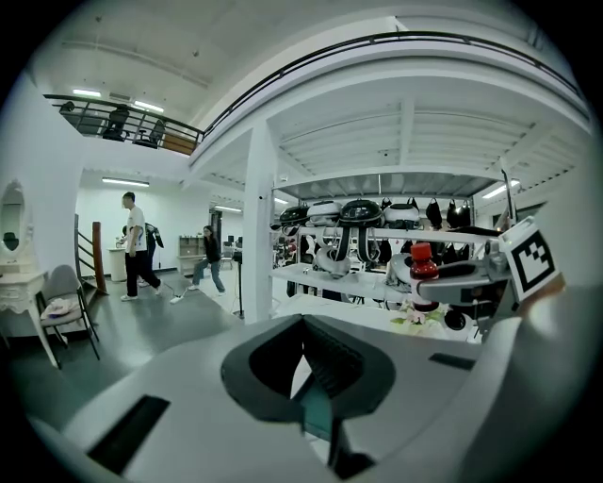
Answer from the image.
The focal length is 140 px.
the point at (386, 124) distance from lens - 4.6 feet
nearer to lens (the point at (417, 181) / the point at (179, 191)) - The point at (417, 181)
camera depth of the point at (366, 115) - 4.3 feet
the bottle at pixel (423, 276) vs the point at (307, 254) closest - The bottle at pixel (423, 276)
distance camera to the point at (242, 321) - 5.4 feet
